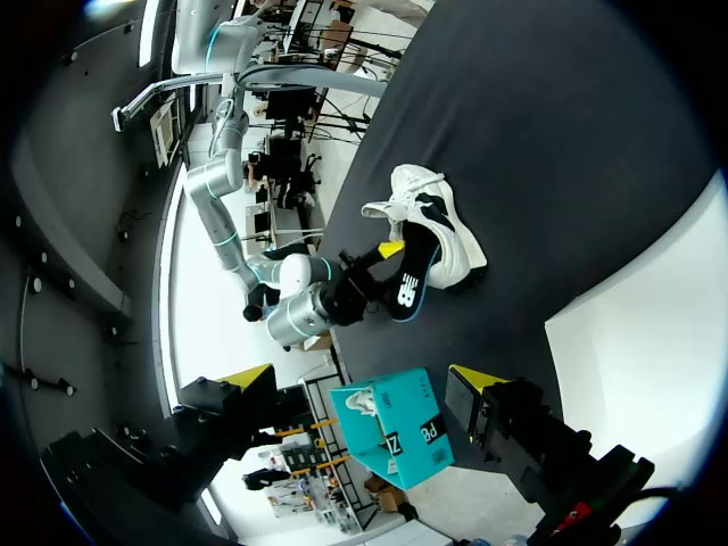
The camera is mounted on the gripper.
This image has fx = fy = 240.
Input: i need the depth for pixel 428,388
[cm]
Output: 52.8cm
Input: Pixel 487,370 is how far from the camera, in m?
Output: 0.382m
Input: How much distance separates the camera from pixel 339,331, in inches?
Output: 43.1in
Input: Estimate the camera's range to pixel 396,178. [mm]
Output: 467mm
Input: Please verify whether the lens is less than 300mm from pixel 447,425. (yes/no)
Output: no
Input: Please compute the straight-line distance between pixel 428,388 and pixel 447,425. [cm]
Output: 11.4cm
